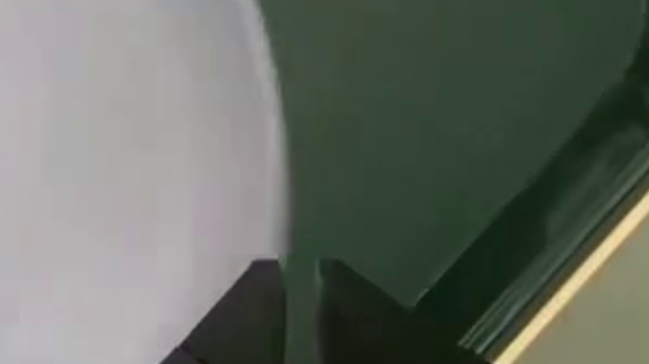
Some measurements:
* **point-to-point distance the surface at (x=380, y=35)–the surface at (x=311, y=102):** 3.1 centimetres
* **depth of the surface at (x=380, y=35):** 22.9 centimetres
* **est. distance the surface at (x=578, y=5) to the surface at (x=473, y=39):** 4.1 centimetres
